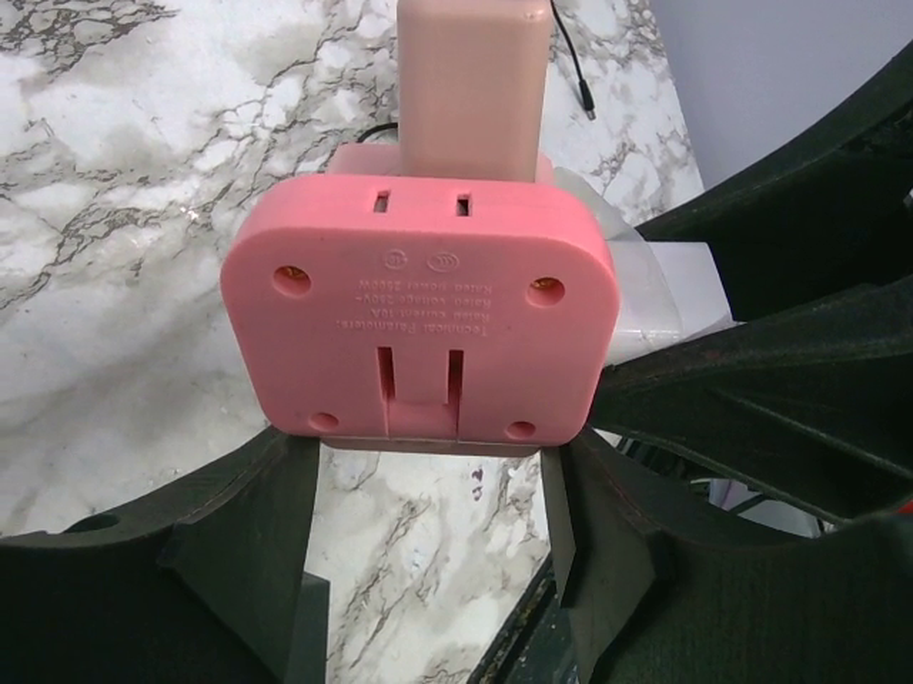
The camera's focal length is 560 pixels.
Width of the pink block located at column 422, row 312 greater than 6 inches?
No
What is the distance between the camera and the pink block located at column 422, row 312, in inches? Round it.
Around 4 inches
